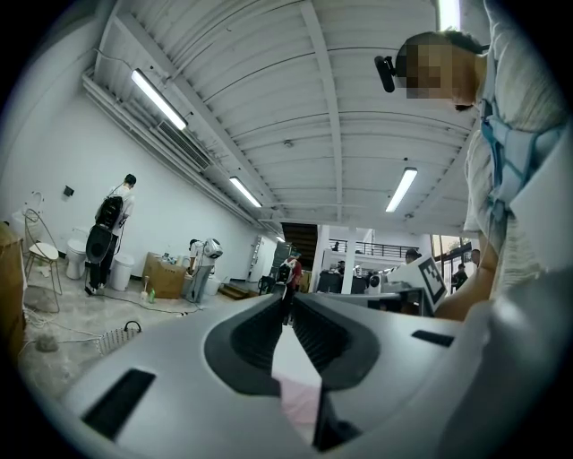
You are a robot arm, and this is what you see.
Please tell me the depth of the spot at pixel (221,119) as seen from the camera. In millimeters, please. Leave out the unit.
1624
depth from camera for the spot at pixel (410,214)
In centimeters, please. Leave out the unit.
224
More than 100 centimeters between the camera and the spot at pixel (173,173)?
Yes
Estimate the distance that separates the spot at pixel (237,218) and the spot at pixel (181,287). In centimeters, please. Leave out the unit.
301
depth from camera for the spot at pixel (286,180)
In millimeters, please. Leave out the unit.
2849
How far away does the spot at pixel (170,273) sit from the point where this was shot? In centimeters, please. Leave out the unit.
190
